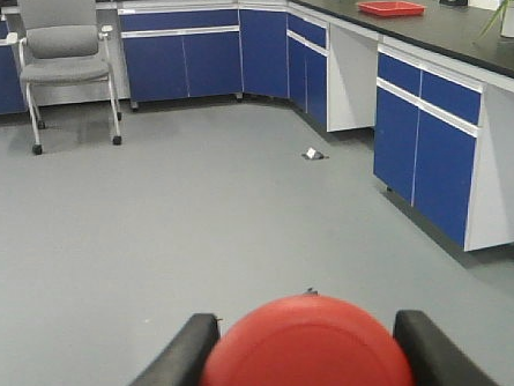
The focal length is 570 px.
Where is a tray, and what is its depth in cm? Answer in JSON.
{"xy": [386, 8], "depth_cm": 270.7}
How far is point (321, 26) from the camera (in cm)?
314.5
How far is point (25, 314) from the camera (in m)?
1.86
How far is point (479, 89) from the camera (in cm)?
180.7
